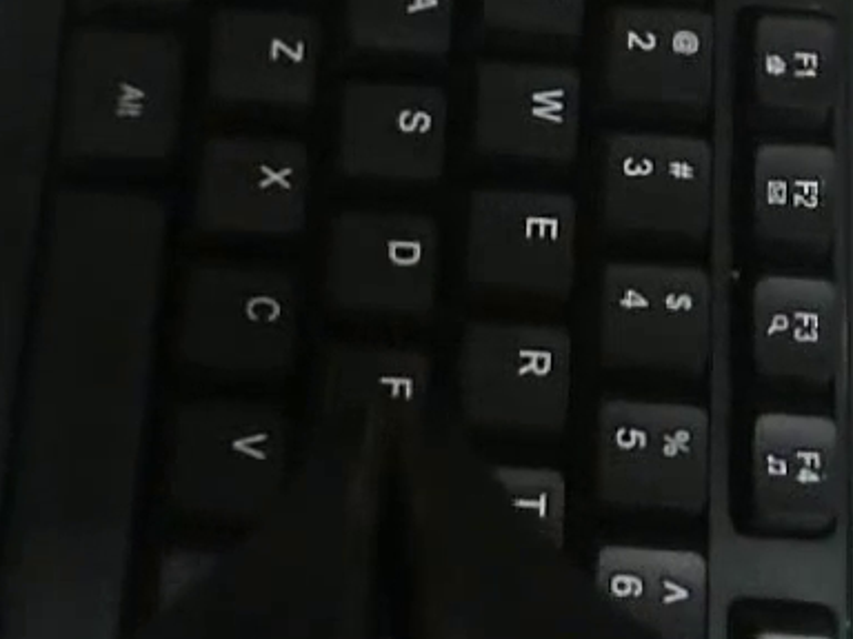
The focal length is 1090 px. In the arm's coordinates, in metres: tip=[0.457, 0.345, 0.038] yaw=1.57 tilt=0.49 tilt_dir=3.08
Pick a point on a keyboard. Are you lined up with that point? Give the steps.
Keyboard: at (454, 83)
Spot straight below the gripper: (378, 514)
Gap right in the image ≈ 0.010 m
Gap up in the image ≈ 0.061 m
Image right, in the arm's axes = (cos(yaw), sin(yaw)) = (cos(1.57), sin(1.57)) = (0.001, 1.000)
Image up, in the arm's axes = (-sin(yaw), cos(yaw)) = (-1.000, 0.001)
Move = gap right × image right + gap up × image up = 0.010 × (0.001, 1.000) + 0.061 × (-1.000, 0.001) = (-0.061, 0.010) m
New position = tip + move = (0.457, 0.345) + (-0.061, 0.010) = (0.396, 0.355) m
Distance to move = √((-0.061)² + 0.010²) = 0.062 m
Lined up (within 0.02 m)? 0.062 ≥ 0.02, so no
